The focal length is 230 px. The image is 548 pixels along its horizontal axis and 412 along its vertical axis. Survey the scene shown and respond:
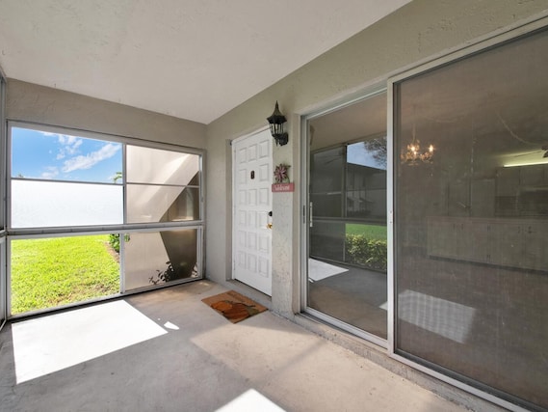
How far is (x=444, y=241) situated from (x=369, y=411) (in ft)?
4.00

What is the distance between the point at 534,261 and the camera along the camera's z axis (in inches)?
51.7

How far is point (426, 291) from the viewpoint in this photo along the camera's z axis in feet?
5.60

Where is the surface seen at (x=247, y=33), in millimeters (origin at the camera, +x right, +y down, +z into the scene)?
(-225, -1488, 1970)

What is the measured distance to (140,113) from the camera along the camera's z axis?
3.37 metres

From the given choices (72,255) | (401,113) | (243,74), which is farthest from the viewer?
(72,255)

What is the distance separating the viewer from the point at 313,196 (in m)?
2.62

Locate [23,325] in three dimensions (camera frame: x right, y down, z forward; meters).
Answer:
(-2.72, 1.29, 2.46)

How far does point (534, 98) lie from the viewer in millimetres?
1306

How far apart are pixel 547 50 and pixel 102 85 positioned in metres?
3.90

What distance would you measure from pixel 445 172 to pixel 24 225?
4.27 m

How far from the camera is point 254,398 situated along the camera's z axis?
156 cm

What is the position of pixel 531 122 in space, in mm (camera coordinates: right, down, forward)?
(1459, -477, 1316)

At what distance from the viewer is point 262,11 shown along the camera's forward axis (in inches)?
68.7

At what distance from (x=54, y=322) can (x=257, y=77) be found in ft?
11.8

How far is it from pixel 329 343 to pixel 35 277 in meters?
4.37

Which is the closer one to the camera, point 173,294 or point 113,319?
point 113,319

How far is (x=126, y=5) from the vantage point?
1.68m

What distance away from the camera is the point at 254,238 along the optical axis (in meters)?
3.36

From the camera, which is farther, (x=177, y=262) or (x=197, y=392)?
(x=177, y=262)

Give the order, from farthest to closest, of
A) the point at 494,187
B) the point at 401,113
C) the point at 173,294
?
the point at 173,294 → the point at 401,113 → the point at 494,187

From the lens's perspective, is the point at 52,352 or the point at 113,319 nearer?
the point at 52,352

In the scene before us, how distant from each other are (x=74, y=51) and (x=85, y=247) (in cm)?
348
